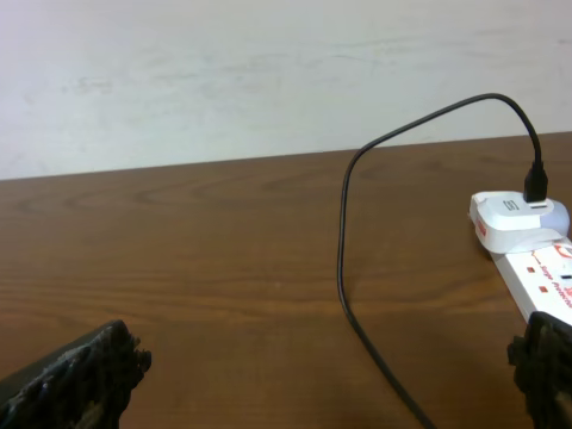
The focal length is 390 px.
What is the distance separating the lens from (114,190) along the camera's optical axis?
634 millimetres

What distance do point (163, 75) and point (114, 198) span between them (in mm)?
198

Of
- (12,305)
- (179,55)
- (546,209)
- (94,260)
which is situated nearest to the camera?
(546,209)

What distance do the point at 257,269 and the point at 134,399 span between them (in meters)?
0.155

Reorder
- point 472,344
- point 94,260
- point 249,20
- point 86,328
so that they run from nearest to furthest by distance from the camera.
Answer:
point 472,344
point 86,328
point 94,260
point 249,20

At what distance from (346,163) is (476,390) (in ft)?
1.249

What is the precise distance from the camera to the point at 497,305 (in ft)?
0.990

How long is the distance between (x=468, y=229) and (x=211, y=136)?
1.369 feet

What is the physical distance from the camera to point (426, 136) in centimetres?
58.7

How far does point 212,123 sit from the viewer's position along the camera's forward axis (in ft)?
2.035

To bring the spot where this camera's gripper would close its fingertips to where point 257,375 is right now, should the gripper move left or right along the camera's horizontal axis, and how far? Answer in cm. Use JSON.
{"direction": "left", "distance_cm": 2.8}

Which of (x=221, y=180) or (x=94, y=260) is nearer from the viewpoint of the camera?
(x=94, y=260)

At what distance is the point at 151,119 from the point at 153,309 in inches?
14.14

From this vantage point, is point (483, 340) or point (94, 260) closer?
point (483, 340)

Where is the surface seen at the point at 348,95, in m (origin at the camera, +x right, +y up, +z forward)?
(0.094, 0.177, 0.570)

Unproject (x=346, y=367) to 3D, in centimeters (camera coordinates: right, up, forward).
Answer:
(4.5, -11.2, 28.1)

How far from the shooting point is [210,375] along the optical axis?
0.299 m

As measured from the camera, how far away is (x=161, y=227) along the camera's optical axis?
50.6cm

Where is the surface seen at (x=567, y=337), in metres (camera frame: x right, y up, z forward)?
(0.058, -0.026, 0.075)

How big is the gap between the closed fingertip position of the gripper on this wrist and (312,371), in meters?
0.208

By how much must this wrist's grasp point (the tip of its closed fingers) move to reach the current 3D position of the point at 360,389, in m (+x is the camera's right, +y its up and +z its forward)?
(0.044, -0.087, 0.171)

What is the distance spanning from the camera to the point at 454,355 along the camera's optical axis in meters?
0.273

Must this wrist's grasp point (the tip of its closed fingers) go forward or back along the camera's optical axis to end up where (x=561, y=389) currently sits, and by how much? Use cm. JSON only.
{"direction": "back", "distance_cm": 1.7}

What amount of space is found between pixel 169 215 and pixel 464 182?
15.17 inches

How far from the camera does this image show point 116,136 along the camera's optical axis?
2.138ft

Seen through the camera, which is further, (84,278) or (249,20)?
(249,20)

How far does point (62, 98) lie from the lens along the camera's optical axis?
62.8cm
